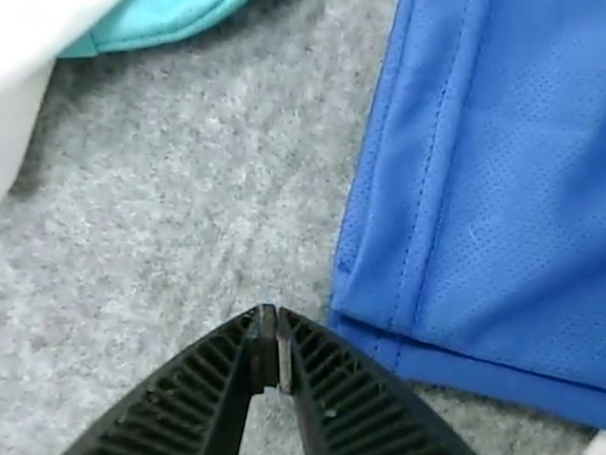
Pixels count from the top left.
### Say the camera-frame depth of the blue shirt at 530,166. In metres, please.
Somewhere near 0.129 m.

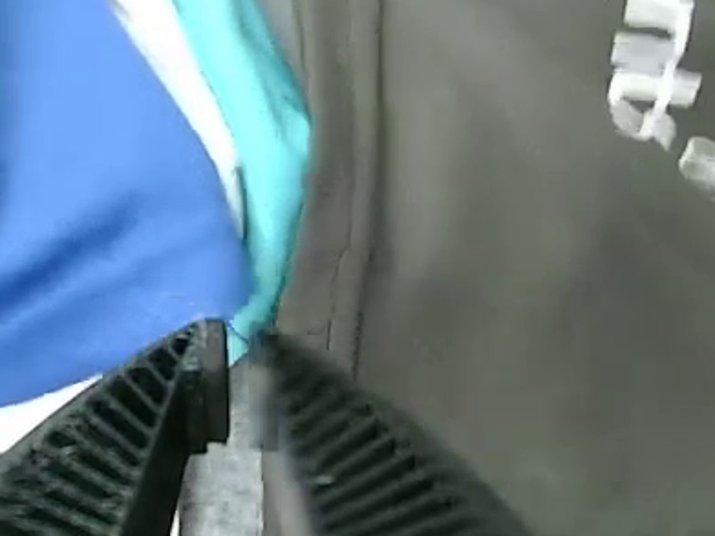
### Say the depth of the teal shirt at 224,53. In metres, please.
Somewhere near 0.147 m.

